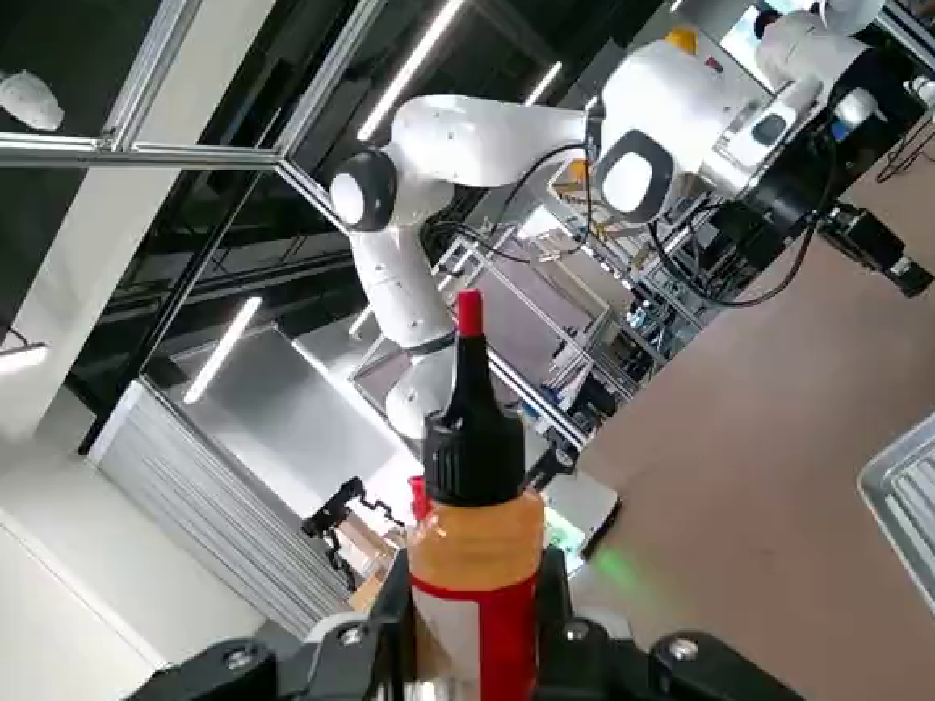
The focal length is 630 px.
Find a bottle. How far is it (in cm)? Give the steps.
Pixel: (475, 546)
Edges: (427, 512), (543, 519)
Span in the image = √((543 − 427)² + (519 − 512)²) = 116 px
Real span ≈ 2.4 cm
Depth = focal length × real span / span in the image = 630 × 2.4 / 116 = 13.0 cm
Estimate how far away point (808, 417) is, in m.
0.698
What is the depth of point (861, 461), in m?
0.547
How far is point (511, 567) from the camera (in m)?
0.122
